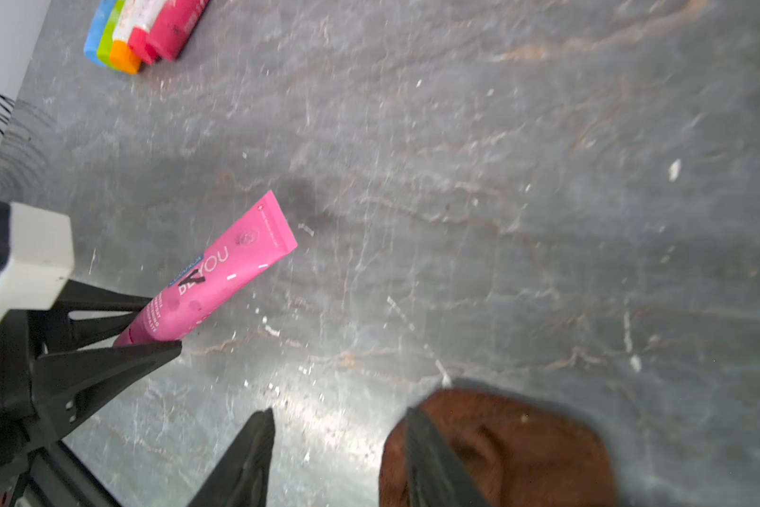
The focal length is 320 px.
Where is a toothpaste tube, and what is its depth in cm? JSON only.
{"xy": [258, 239], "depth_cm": 19.2}
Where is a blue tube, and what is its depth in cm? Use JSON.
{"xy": [107, 9], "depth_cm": 37.3}
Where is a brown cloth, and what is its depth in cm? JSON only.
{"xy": [535, 460], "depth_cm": 15.1}
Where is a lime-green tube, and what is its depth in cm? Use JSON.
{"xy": [103, 52], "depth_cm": 34.7}
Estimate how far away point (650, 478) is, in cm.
14.1
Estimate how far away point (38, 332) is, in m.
0.190
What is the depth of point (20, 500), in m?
0.314
